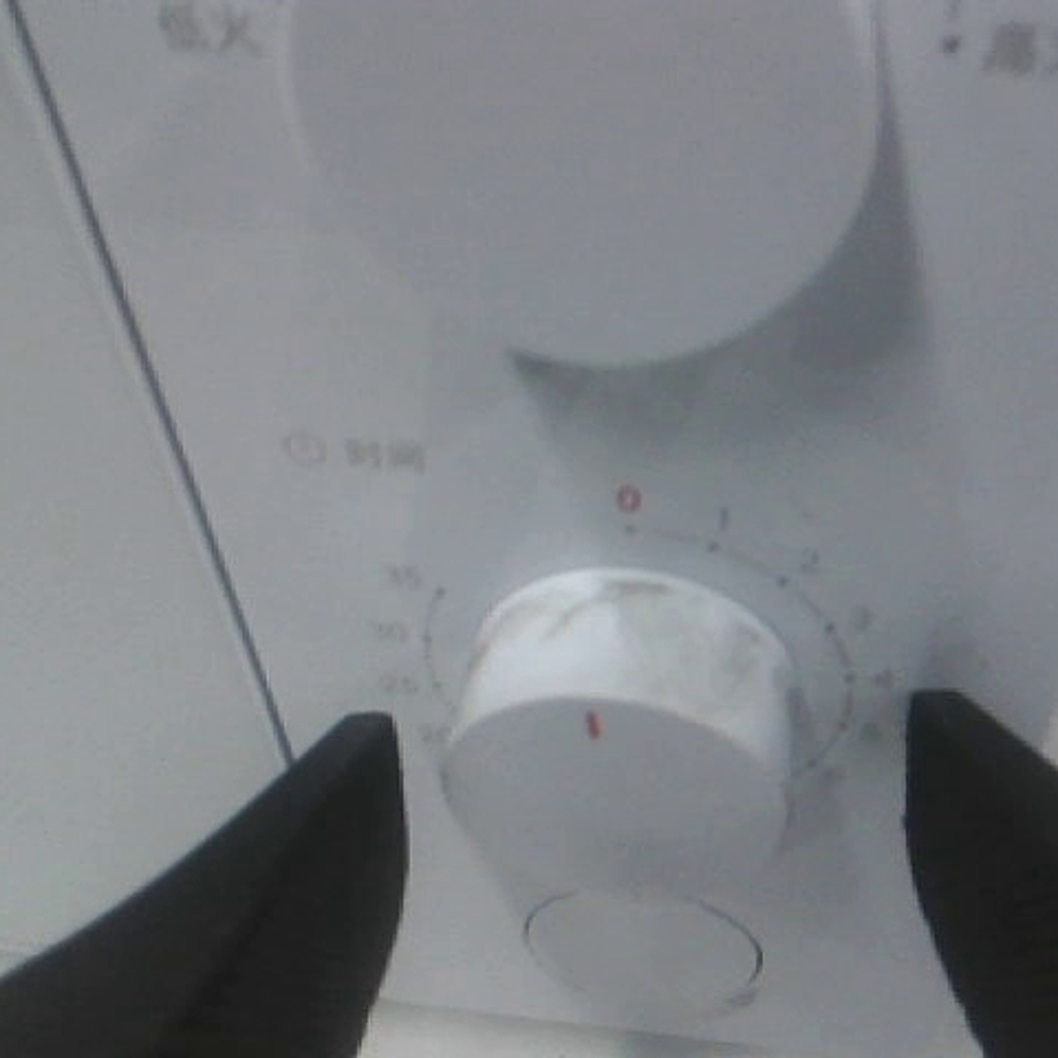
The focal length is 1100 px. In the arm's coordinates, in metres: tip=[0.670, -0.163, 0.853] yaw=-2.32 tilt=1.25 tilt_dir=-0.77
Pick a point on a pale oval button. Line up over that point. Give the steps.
Pale oval button: at (644, 948)
Spot straight below the gripper: (647, 776)
Error right in the picture ≈ 0.005 m
Error up in the picture ≈ 0.009 m (as if seen from straight overhead; perspective puts the point's pixel below the landing spot)
Picture right, in the arm's axes = (cos(yaw), sin(yaw)) = (cos(-2.32), sin(-2.32)) = (-0.681, -0.732)
Picture up, in the arm's axes = (-sin(yaw), cos(yaw)) = (0.732, -0.681)
Move = error right × picture right + error up × picture up = 0.005 × (-0.681, -0.732) + 0.009 × (0.732, -0.681) = (0.003, -0.010) m
Target = tip + move = (0.670, -0.163) + (0.003, -0.010) = (0.673, -0.173) m
Distance to move = √(0.003² + (-0.010)²) = 0.010 m
Lined up already (within 0.02 m)? 0.010 < 0.02, so yes
